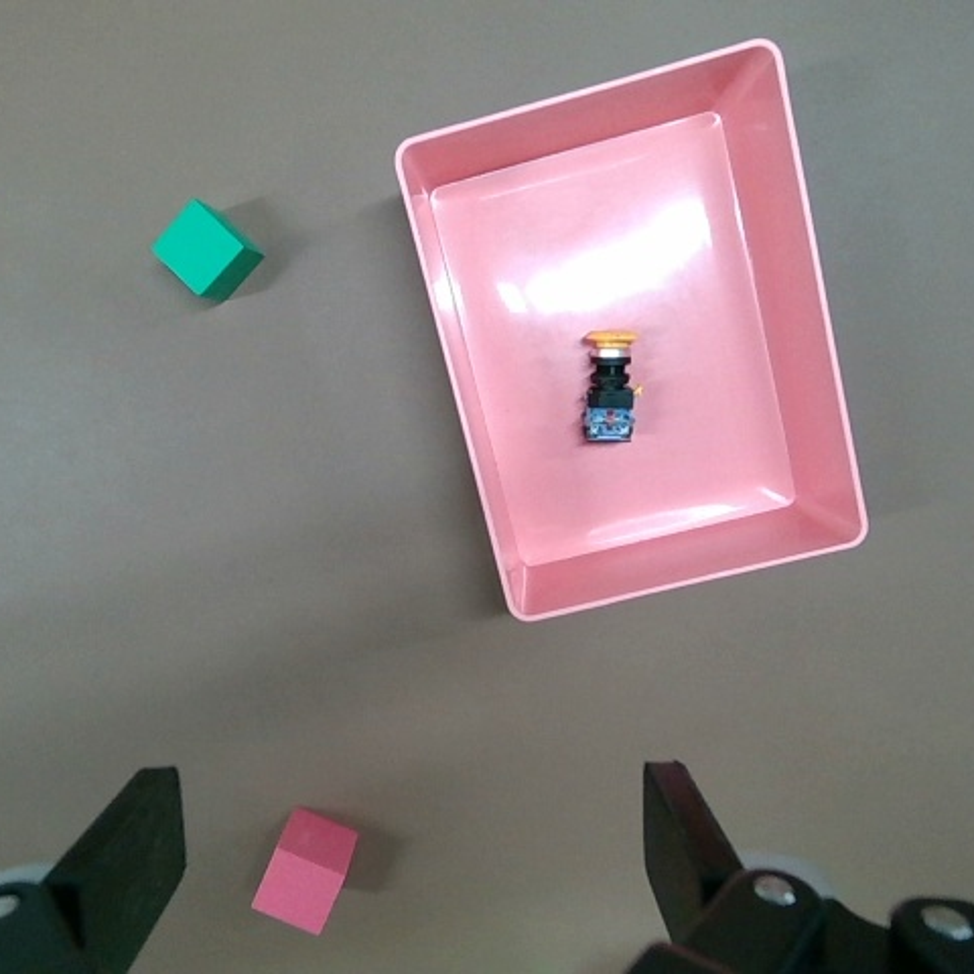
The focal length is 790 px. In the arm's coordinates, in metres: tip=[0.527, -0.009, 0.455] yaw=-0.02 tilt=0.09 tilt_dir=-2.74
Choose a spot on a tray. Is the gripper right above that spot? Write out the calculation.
Tray: at (828, 408)
Where the gripper would land: (491, 489)
Error right in the image ≈ 0.224 m
Error up in the image ≈ 0.054 m
Image right, in the arm's axes = (cos(yaw), sin(yaw)) = (cos(-0.02), sin(-0.02)) = (1.000, -0.020)
Image up, in the arm's axes = (-sin(yaw), cos(yaw)) = (0.020, 1.000)
Move = error right * image right + error up * image up = 0.224 * (1.000, -0.020) + 0.054 * (0.020, 1.000) = (0.225, 0.050) m
Goal = tip + move = (0.527, -0.009) + (0.225, 0.050) = (0.752, 0.041) m
Distance to move = sqrt(0.225^2 + 0.050^2) = 0.230 m
Lined up (within 0.02 m)? 0.230 >= 0.02, so no
